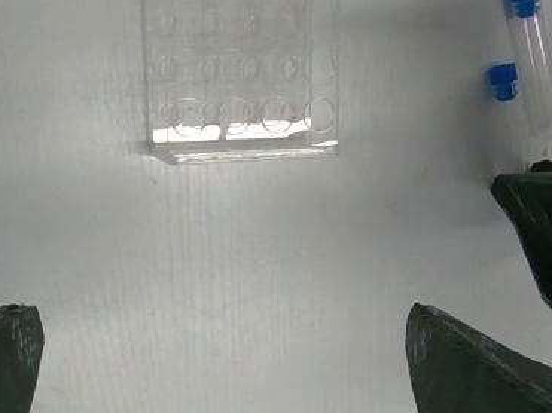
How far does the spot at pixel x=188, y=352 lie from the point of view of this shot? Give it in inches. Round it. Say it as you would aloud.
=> twelve inches
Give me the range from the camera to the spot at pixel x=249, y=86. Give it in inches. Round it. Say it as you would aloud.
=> twelve inches
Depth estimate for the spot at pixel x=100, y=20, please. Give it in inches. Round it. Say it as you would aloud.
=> ten inches
